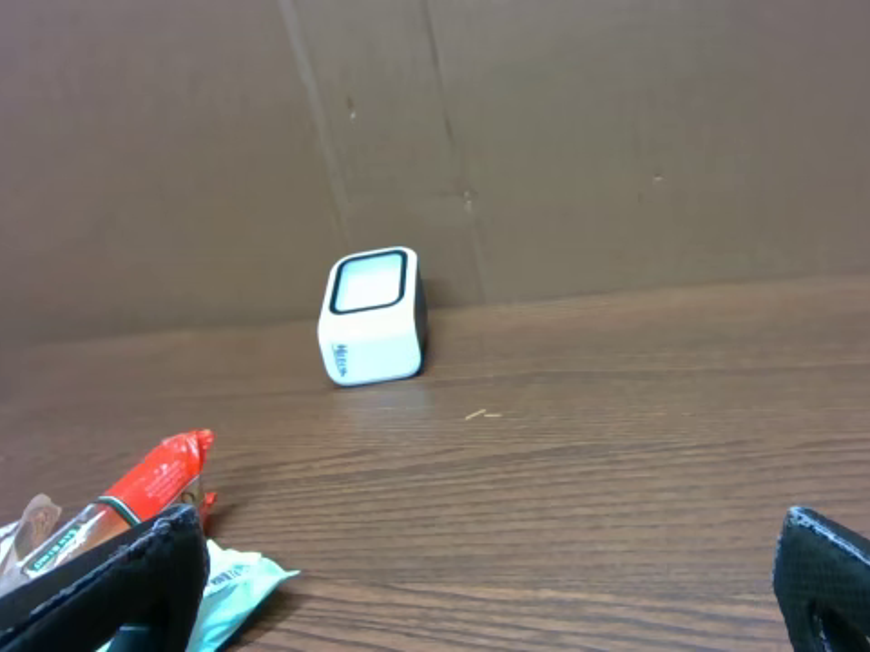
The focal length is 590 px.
**What advance is still needed to bring the fingertips level with the white barcode scanner? Use inches.**
around 16.0 in

**Tell me whether the white barcode scanner is left or right of the end effector.**
left

